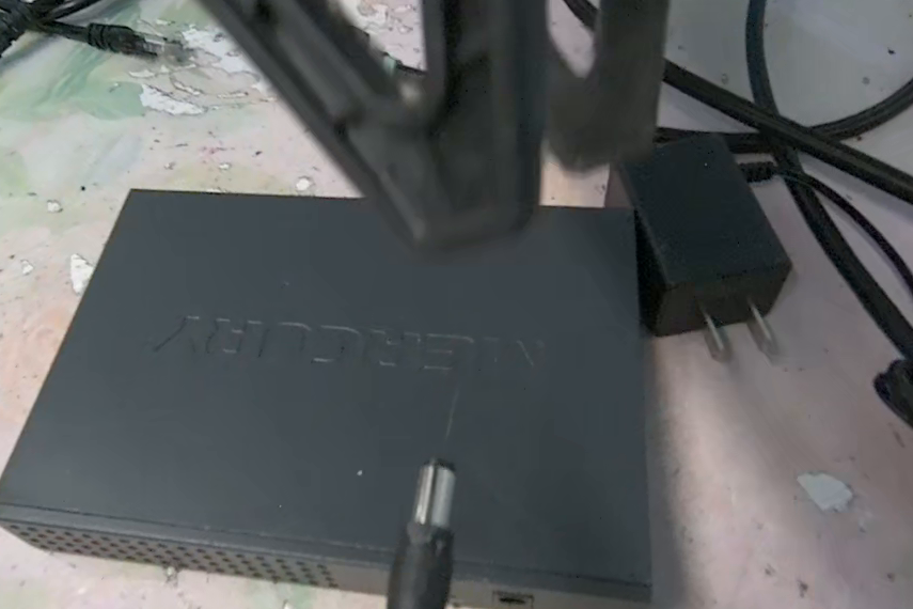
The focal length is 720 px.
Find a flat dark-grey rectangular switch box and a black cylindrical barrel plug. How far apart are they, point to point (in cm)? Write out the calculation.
Flat dark-grey rectangular switch box: at (297, 415), depth: about 18.6 cm
Black cylindrical barrel plug: at (423, 548), depth: about 9.5 cm
Offset across the image: about 2.9 cm
Depth offset = 18.6 - 9.5 = 9.1 cm
Total distance = sqrt(offset across the image^2 + depth offset^2) = sqrt(2.9^2 + 9.1^2) = 9.6 cm
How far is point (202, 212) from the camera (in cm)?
22.8
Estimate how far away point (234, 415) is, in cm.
18.8
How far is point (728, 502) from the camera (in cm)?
18.5
